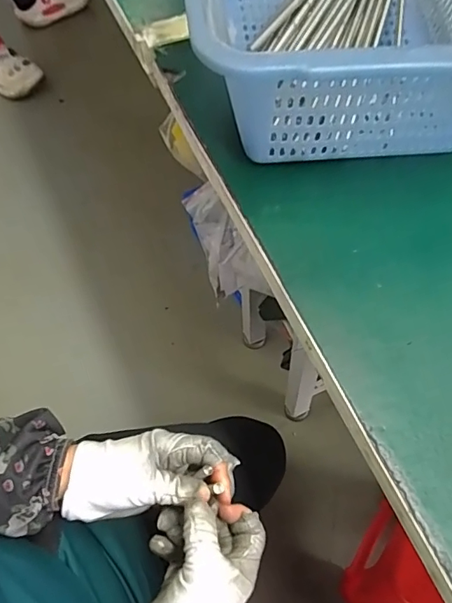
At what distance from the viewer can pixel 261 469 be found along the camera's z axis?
72.5 cm

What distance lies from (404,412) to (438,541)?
7.7 centimetres

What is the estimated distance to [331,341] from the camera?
300 mm

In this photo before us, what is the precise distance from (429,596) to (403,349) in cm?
57.4

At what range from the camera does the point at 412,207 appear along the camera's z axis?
1.208 ft

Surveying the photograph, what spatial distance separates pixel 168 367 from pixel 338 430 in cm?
46.9

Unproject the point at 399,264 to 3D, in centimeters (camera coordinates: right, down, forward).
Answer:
(12.4, -2.0, 34.0)

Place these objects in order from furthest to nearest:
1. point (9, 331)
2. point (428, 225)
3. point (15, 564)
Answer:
point (9, 331), point (428, 225), point (15, 564)

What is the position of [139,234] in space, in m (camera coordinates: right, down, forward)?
(-0.286, -0.187, 1.822)

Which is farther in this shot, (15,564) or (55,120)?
(55,120)

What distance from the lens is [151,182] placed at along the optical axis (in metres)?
1.794

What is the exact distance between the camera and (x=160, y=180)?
1783mm

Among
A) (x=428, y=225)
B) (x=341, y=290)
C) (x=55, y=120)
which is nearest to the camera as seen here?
(x=341, y=290)

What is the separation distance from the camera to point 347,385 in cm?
28.5

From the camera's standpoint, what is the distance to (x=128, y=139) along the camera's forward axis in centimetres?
179.3

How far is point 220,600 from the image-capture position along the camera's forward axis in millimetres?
268

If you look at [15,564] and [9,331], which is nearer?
[15,564]

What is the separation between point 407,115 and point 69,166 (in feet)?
5.384

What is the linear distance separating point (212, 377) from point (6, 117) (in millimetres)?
1182

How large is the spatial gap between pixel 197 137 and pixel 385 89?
14.8cm

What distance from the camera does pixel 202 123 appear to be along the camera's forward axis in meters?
0.411

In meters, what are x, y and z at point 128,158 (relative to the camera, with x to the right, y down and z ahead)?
(-0.303, -0.422, 1.804)

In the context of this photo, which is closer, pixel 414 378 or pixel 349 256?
pixel 414 378
